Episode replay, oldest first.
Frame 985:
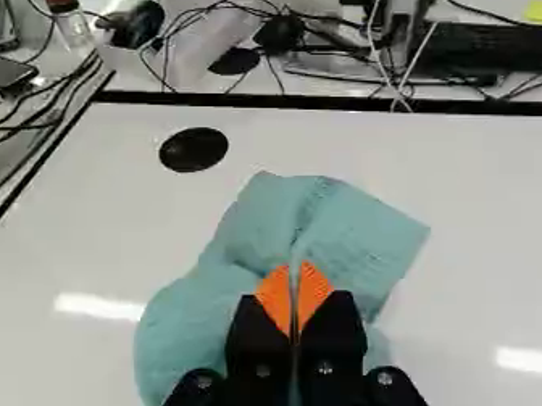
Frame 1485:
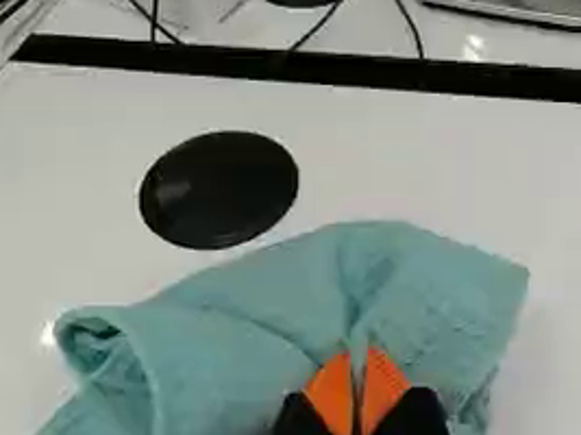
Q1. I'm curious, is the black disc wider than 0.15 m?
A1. no

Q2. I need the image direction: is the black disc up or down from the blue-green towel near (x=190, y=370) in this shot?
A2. up

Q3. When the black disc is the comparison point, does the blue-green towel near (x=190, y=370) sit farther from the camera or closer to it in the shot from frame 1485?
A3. closer

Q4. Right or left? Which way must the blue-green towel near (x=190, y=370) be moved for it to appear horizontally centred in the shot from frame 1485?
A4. right

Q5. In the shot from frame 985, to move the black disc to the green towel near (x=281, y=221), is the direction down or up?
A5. down

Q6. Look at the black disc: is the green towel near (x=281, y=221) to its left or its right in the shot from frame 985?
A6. right

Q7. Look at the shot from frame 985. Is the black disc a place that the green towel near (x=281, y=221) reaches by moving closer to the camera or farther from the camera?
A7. farther

